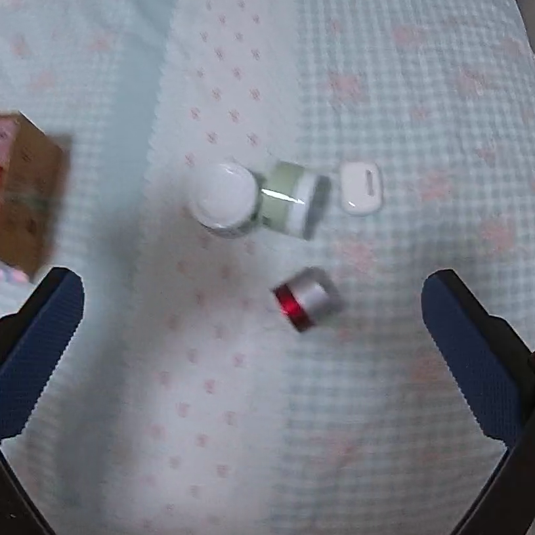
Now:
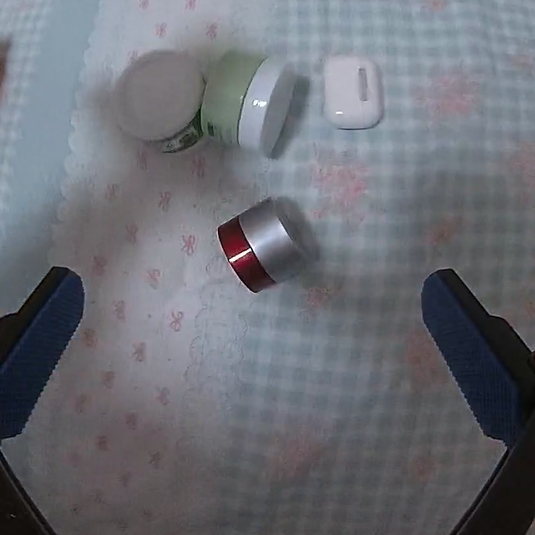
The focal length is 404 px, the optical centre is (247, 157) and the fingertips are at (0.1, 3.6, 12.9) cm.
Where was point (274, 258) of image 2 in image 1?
[315, 308]
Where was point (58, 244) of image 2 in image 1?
[134, 308]
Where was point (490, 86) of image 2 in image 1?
[461, 176]
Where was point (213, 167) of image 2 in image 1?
[260, 247]
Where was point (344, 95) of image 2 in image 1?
[356, 191]
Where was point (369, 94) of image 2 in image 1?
[374, 190]
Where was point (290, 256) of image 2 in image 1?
[326, 306]
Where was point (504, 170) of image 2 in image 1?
[474, 236]
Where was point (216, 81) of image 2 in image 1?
[265, 184]
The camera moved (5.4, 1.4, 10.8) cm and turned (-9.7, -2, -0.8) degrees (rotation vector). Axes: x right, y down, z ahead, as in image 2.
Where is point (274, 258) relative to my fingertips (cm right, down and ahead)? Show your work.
Match in image 1: (315, 308)
Lens distortion: too large to triangulate
Depth ≈ 23.7 cm
Right of the camera ≈ 1.6 cm
Down from the camera ≈ 6.1 cm
Offset = (right, down, depth) − fingertips = (1.6, 6.1, 23.7) − (0.1, 3.6, 12.9) = (1.5, 2.5, 10.8) cm
If I closed now, would that point be between the fingertips? no
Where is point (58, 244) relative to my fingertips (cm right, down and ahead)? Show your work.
Match in image 1: (134, 308)
Lens distortion: too large to triangulate
Depth ≈ 30.4 cm
Right of the camera ≈ -15.8 cm
Down from the camera ≈ 7.3 cm
Offset = (right, down, depth) − fingertips = (-15.8, 7.3, 30.4) − (0.1, 3.6, 12.9) = (-15.9, 3.7, 17.5) cm
If I closed now, would that point be between the fingertips? no
